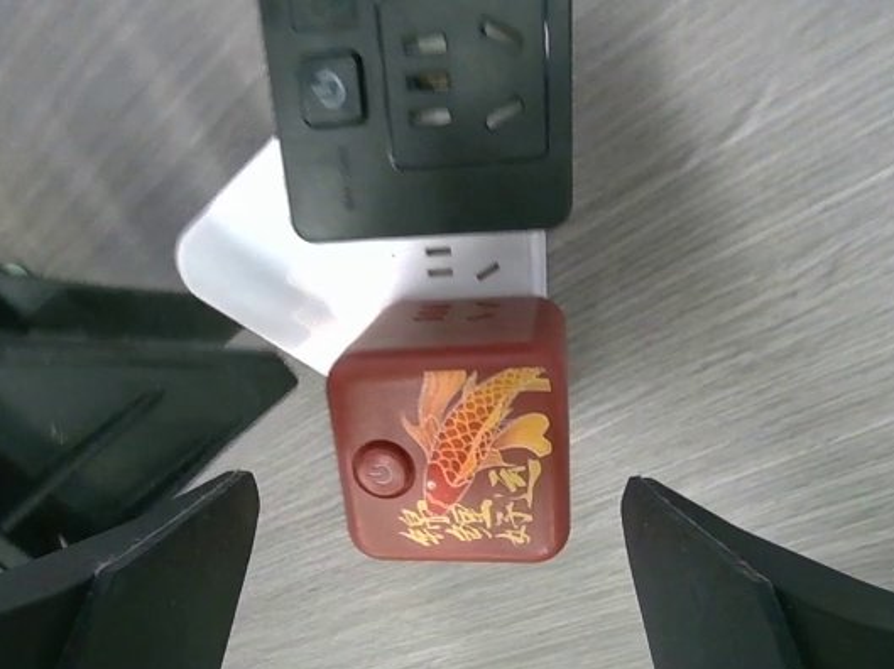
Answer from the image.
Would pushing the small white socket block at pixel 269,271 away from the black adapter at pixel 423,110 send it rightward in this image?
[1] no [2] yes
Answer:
1
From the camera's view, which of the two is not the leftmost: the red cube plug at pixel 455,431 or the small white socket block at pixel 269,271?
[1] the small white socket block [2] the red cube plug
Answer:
2
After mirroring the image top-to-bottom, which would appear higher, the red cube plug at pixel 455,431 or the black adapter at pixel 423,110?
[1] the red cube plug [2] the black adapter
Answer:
1
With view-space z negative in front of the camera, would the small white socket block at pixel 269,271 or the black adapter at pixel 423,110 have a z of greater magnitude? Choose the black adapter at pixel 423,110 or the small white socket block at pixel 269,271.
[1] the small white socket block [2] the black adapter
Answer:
1
